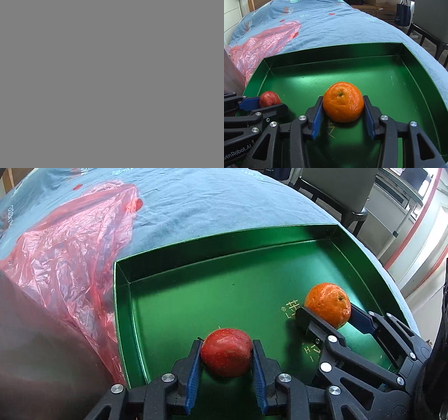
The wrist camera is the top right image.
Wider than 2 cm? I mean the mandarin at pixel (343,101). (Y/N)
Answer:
Y
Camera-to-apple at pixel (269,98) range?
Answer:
10.4 cm
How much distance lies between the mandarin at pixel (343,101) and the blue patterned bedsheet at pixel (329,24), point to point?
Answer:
34.0 cm
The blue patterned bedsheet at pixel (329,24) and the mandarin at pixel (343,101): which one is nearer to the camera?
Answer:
the mandarin
